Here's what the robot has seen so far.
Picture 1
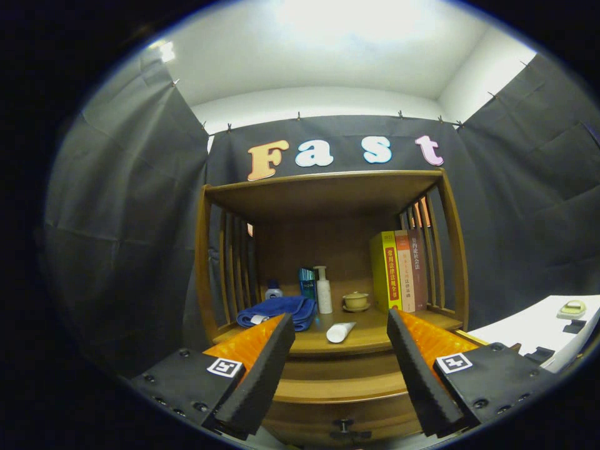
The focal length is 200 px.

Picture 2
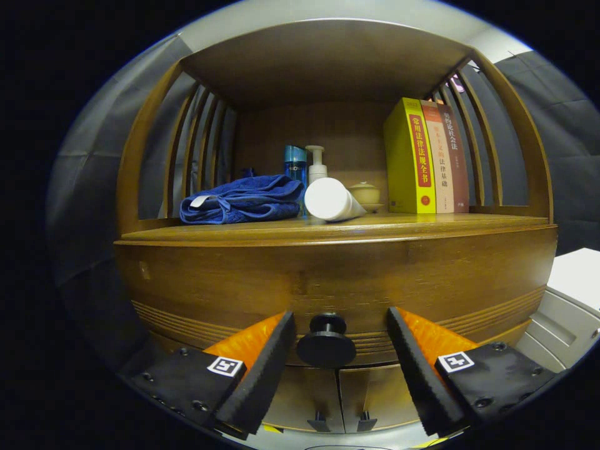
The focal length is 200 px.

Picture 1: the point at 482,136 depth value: 1.068 m
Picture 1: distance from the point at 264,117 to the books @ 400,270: 1.903 m
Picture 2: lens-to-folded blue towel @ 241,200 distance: 0.273 m
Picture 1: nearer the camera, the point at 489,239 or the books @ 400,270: The books @ 400,270
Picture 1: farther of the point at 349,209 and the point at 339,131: The point at 339,131
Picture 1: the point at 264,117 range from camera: 1.704 m
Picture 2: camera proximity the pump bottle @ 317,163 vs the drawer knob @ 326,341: The drawer knob
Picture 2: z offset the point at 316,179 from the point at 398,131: 0.111 m
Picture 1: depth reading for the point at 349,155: 1.295 m
